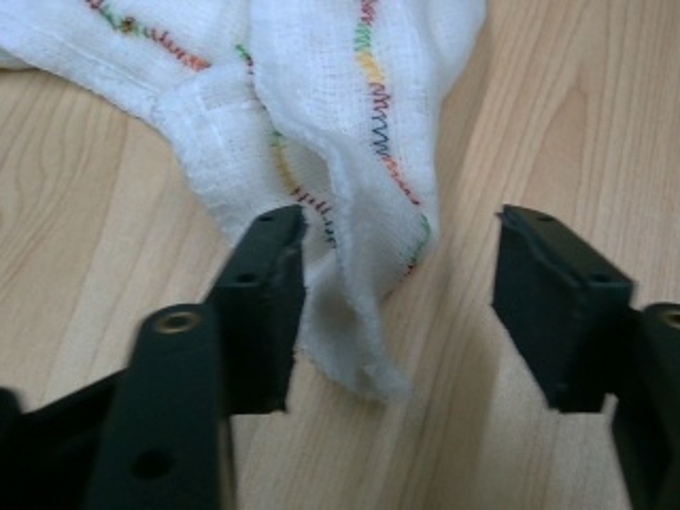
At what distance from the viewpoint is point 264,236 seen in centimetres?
8.3

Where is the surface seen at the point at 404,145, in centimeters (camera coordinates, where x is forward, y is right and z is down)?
(10.7, 1.5, -2.5)

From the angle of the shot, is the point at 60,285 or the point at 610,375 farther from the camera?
the point at 60,285

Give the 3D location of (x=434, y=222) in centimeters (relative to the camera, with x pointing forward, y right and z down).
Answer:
(10.6, 2.2, -0.8)

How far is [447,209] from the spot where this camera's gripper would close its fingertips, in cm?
3.1

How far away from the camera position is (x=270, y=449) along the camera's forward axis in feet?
0.36

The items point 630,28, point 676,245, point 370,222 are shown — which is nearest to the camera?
point 370,222

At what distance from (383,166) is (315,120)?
0.062 feet

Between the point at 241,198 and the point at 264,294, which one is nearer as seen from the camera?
the point at 264,294

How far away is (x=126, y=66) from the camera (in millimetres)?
155

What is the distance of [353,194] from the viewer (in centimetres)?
9.1

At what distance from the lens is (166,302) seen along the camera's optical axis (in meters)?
0.13

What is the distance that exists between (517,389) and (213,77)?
4.07 inches

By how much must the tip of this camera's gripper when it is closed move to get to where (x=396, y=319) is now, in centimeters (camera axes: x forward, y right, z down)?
(1.2, 0.3, 2.1)

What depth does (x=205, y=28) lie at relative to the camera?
0.15m

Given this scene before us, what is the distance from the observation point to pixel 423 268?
12.4 centimetres

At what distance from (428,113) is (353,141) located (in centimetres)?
2.1

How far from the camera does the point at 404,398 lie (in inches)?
4.39

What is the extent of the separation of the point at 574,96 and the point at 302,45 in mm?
88

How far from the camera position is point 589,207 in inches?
4.94

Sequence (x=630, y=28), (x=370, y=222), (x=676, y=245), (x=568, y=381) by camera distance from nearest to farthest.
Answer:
(x=568, y=381) < (x=370, y=222) < (x=676, y=245) < (x=630, y=28)

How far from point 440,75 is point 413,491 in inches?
3.98

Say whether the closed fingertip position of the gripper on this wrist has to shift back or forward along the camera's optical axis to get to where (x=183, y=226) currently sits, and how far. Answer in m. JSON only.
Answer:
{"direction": "forward", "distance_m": 0.029}

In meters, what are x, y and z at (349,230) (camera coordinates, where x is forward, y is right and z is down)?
(0.092, 0.002, -0.005)

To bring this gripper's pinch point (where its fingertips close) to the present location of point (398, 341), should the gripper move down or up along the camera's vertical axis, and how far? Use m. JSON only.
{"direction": "down", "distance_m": 0.027}

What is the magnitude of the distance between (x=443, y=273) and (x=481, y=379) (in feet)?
0.10

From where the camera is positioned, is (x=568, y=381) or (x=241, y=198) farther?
(x=241, y=198)
